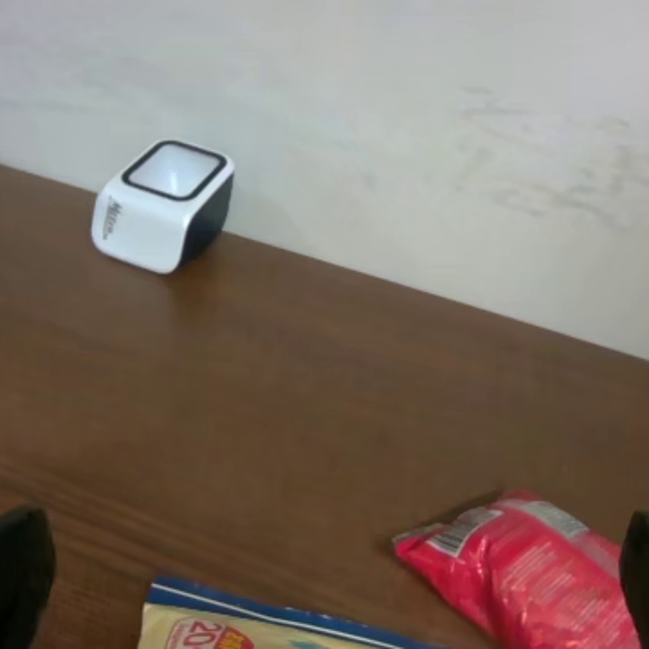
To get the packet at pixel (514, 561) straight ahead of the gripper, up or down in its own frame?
Down.
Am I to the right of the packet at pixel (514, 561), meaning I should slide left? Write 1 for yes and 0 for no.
0
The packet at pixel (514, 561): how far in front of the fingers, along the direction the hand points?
Approx. 5 in.
